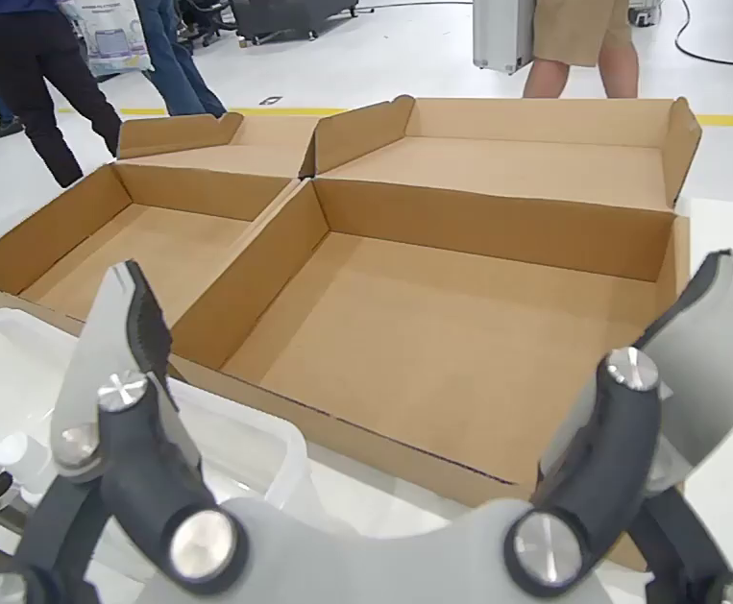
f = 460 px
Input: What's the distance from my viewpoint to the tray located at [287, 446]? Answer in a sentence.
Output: Seen from the camera, the tray located at [287, 446] lies at a depth of 230 mm.
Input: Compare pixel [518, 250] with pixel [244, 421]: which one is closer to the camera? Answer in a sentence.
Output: Looking at pixel [518, 250] and pixel [244, 421], what sits nearer the lens is pixel [244, 421].
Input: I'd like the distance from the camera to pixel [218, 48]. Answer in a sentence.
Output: The camera's distance to pixel [218, 48] comes out to 3799 mm.
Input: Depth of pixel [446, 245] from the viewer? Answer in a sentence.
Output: The camera depth at pixel [446, 245] is 420 mm.
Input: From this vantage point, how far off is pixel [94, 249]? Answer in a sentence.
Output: In camera coordinates, pixel [94, 249] has a depth of 575 mm.
